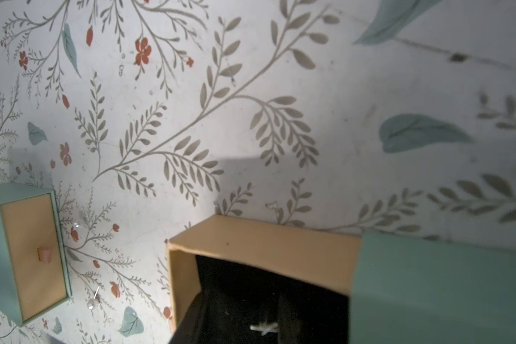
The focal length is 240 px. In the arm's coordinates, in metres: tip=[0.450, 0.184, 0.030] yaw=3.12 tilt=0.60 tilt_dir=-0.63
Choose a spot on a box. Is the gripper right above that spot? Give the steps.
Box: pixel (9, 212)
Going straight down, the gripper lands at: (267, 282)
Offset right in the image ≈ -0.189 m
Offset up in the image ≈ 0.009 m
Image right, in the arm's axes = (cos(yaw), sin(yaw)) = (cos(3.12), sin(3.12)) = (-1.000, 0.022)
Image up, in the arm's axes = (-sin(yaw), cos(yaw)) = (-0.022, -1.000)
Move = offset right × image right + offset up × image up = -0.189 × (-1.000, 0.022) + 0.009 × (-0.022, -1.000) = (0.189, -0.013) m
New position = tip + move = (0.450, 0.184) + (0.189, -0.013) = (0.639, 0.171) m
Distance to move = √(0.189² + (-0.013)²) = 0.189 m
Lined up (within 0.02 m)? 0.189 ≥ 0.02, so no
